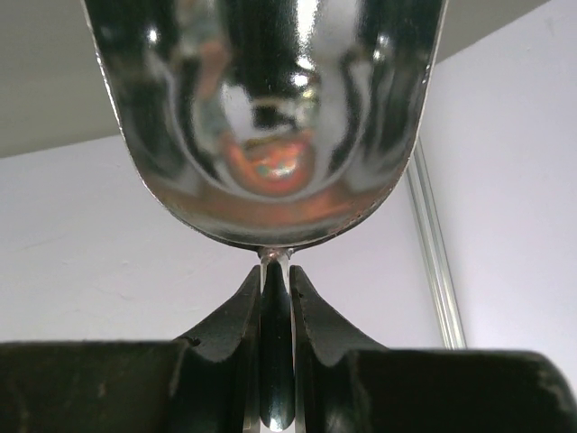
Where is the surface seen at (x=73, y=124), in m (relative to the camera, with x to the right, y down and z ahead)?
(-0.221, -0.098, 0.359)

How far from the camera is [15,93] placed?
0.838ft

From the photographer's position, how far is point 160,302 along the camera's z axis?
1.685ft

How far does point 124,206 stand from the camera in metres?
0.49

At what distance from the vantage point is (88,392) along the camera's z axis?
3.0cm

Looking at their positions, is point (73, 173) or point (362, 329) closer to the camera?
point (73, 173)

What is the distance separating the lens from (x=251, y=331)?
0.08m

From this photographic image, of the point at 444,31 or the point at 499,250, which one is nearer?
the point at 444,31

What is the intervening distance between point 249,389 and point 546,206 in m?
0.52

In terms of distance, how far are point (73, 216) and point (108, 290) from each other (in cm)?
11.2

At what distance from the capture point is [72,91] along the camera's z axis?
27.9 centimetres

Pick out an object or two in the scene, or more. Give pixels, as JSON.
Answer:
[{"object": "shiny metal spoon", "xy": [270, 117]}]

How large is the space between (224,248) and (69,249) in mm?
209

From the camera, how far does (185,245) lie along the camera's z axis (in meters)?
0.52

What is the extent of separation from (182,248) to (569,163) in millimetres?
510

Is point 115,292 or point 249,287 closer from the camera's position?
point 249,287

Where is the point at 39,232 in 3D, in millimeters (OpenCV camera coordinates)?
(-333, 17, 466)

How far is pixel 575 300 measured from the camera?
44.6 cm
